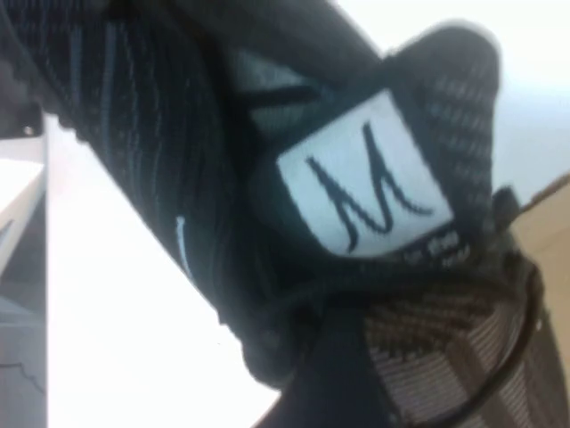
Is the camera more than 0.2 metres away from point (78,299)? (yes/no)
yes
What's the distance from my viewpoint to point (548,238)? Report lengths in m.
0.402
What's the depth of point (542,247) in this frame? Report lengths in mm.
409
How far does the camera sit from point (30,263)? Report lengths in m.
0.482
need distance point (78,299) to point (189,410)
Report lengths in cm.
12.7
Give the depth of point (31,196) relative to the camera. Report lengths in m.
0.467
